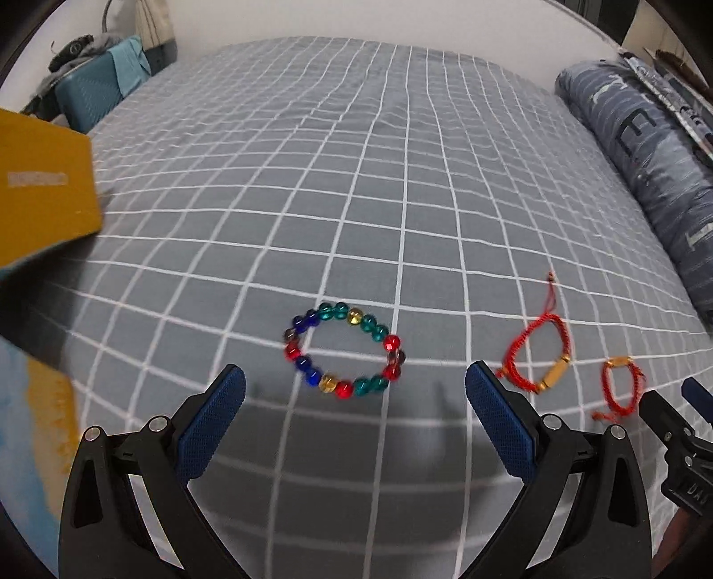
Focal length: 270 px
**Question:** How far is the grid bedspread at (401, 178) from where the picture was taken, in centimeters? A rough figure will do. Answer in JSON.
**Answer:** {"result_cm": 26}

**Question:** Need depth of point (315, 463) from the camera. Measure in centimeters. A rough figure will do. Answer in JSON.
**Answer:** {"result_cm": 12}

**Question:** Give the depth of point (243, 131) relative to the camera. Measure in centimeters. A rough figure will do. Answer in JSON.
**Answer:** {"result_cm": 31}

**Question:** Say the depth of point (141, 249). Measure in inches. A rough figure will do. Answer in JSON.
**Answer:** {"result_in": 7}

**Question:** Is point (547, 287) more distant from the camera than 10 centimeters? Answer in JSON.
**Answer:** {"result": true}

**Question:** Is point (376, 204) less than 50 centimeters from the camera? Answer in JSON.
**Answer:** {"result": true}

